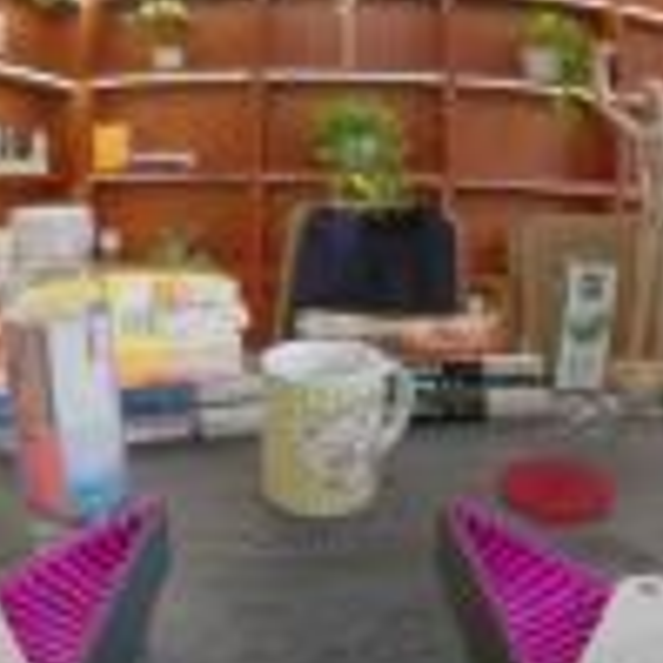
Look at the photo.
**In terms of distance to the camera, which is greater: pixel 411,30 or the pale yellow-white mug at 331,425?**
Pixel 411,30.

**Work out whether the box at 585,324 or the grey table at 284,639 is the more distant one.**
The box.

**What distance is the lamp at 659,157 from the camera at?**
Roughly 506 mm.

